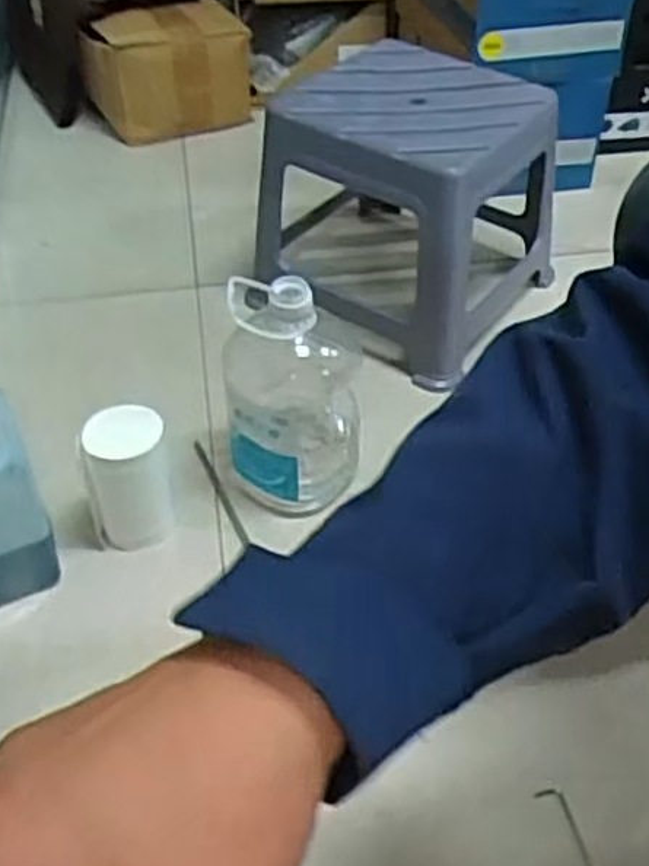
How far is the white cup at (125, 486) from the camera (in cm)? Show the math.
Edge pixels: (118, 404), (134, 550)
True span ≈ 13.3 cm
Span in pixels = √((134 - 118)² + (550 - 404)²) = 147 px
Focal length ≈ 960 px
Distance from the camera = focal length × true span / span in pixels = 960 × 13.3 / 147 = 86.9 cm
